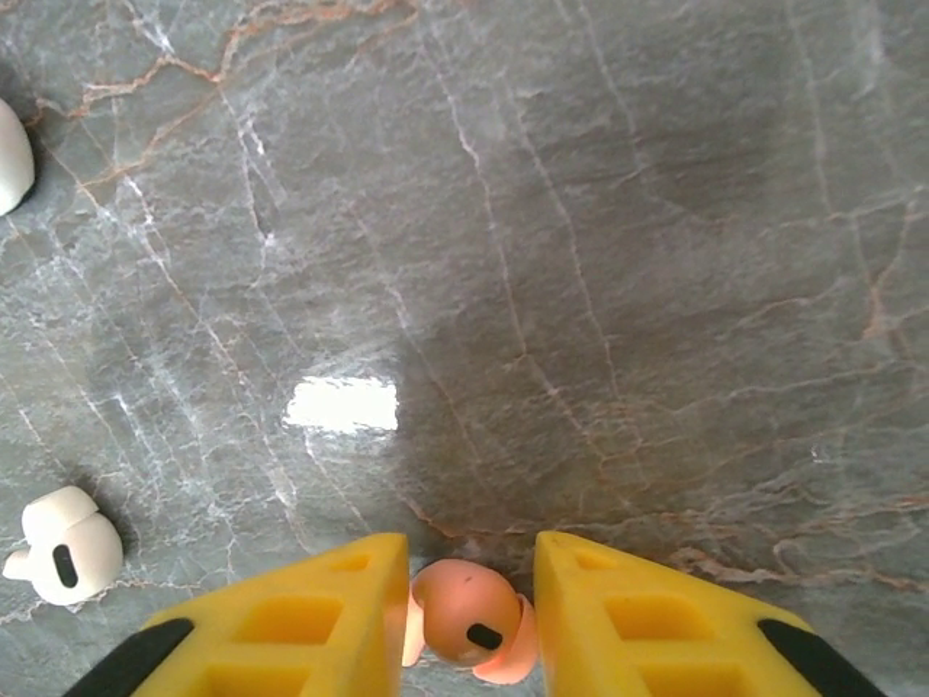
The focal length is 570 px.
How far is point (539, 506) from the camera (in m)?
0.088
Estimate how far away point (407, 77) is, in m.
0.073
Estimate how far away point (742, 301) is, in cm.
7.1
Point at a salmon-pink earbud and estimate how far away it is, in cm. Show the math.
Position in the image: (468, 614)
Endpoints: (465, 667), (485, 566)
Apparent size = √((485 − 465)² + (667 − 566)²) = 103 px
Physical size ≈ 1.5 cm
Depth = focal length × physical size / apparent size = 570 × 1.5 / 103 = 8.3 cm
